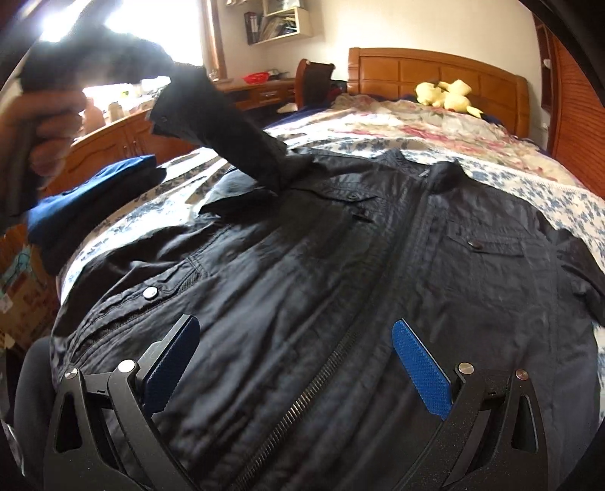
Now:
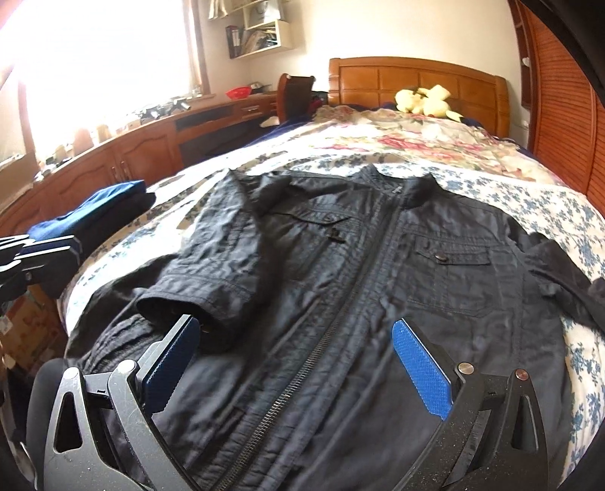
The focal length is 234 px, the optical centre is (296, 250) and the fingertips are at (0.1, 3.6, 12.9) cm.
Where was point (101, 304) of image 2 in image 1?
[92, 278]
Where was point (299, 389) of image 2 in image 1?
[322, 391]
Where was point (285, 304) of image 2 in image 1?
[306, 284]
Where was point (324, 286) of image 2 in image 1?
[351, 266]
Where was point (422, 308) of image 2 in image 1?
[460, 297]
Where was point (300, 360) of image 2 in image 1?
[324, 353]
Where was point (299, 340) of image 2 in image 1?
[323, 327]
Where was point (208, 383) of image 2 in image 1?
[207, 377]
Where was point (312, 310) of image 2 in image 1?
[338, 293]
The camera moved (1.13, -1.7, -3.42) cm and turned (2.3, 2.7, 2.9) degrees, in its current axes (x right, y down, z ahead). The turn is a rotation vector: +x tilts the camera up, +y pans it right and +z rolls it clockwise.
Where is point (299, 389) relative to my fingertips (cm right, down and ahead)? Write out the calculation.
In image 1: (322, 391)
Lens distortion: too large to triangulate
Depth by eye ≈ 13.9 cm
Right of the camera ≈ 0.2 cm
Down from the camera ≈ 9.5 cm
From the fingertips = (right, down, depth) − fingertips = (0.2, 9.5, 13.9) − (0.1, 3.6, 12.9) = (0.1, 5.9, 1.0) cm
Would closing now pinch that exact spot? no
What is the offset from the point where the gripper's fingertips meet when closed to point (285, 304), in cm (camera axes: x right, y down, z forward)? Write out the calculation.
In image 1: (306, 284)
Lens distortion: small
Corrected for the turn = (306, 284) rotated by (-2.3, -2.7, -2.9) degrees = (297, 293)
Shift in x = 297 − 285 = 12 px
Pixels from centre = 297 − 296 = 1 px
Depth = (focal length × move right − pixels from centre × move ahead) / shift = (234 × 1.13 − 1 × (-3.42)) / 12 = (264.42 − (-3.42)) / 12 = 267.84 / 12 = 22.3 cm
Right of the camera = (x − centre x) × depth / focal length = (285 − 296) × 22.3 / 234 = -1.0 cm
Down from the camera = (y − centre y) × depth / focal length = (304 − 250) × 22.3 / 234 = 5.1 cm
From the fingertips = (right, down, depth) − fingertips = (-1.0, 5.1, 22.3) − (0.1, 3.6, 12.9) = (-1.1, 1.5, 9.4) cm
Would closing now pinch that exact spot? no
